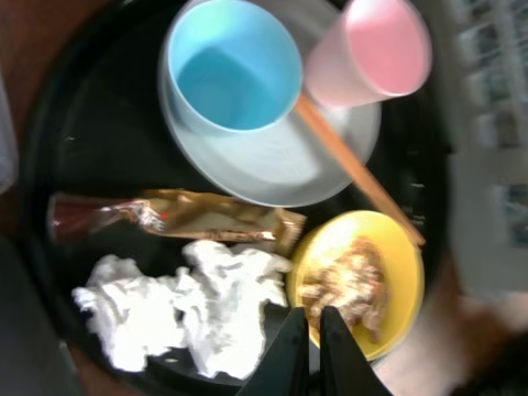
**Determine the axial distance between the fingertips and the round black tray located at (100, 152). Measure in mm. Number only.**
163

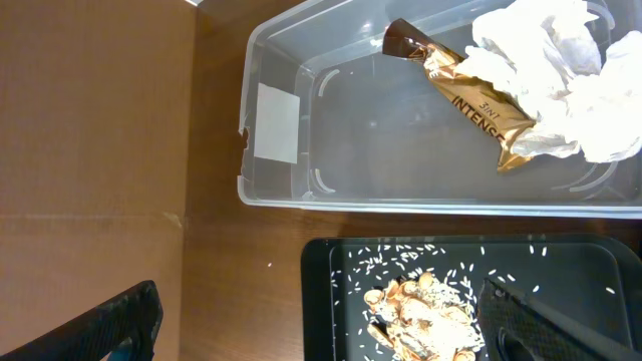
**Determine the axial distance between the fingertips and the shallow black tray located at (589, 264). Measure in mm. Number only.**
112

